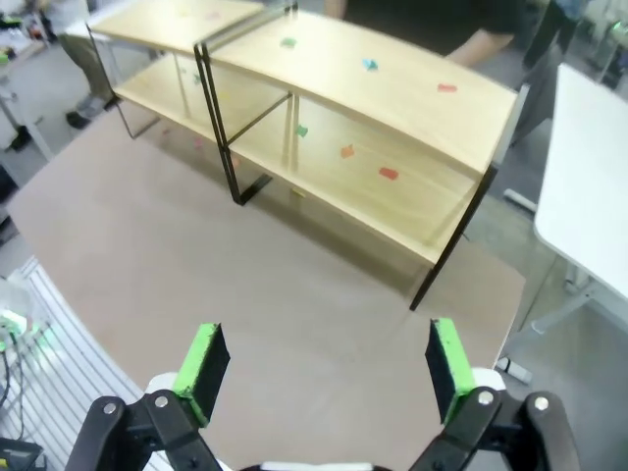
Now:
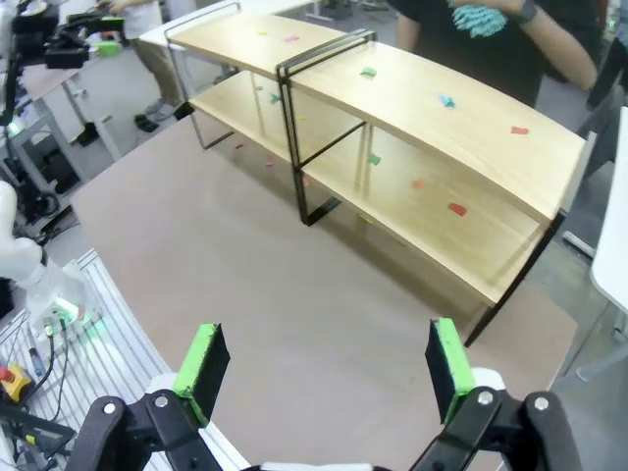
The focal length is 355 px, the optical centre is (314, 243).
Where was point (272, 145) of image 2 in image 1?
[197, 126]
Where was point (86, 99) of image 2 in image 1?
[16, 102]
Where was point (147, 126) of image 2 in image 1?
[79, 122]
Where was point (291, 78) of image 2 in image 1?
[211, 55]
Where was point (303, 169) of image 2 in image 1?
[230, 147]
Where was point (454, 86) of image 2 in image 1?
[376, 48]
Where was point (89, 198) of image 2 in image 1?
[26, 204]
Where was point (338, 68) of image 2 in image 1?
[257, 41]
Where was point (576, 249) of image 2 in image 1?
[518, 206]
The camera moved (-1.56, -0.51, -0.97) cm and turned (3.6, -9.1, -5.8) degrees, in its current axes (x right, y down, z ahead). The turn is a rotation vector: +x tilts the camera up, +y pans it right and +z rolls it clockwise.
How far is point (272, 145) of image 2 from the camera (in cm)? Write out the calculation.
In image 1: (197, 126)
Lens distortion: too large to triangulate
Depth ≈ 66.2 cm
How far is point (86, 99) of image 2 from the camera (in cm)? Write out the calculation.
In image 1: (16, 102)
Lens distortion: too large to triangulate
Depth ≈ 169.8 cm
